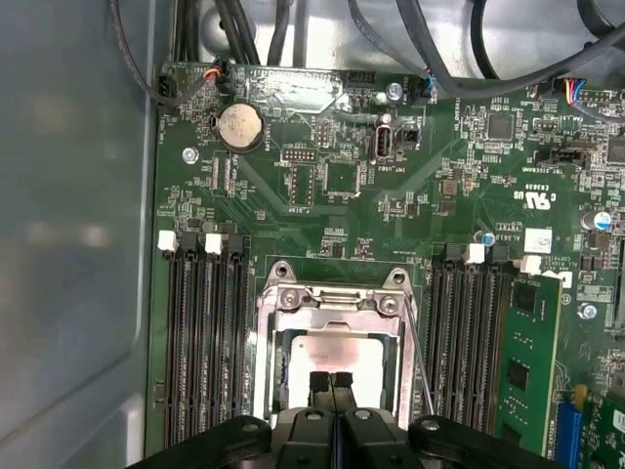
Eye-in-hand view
If I'm looking through this camera, how far away is pixel x=285, y=228? -> 18.5 centimetres
How far is the cpu cover at pixel x=331, y=304 located from pixel x=535, y=139? -> 12.5 centimetres
If I'm looking through this camera, how far away is pixel x=594, y=210? -> 18.4 centimetres
Quick one: the cpu cover at pixel x=331, y=304 nearer the lens than pixel x=63, y=159? -> No
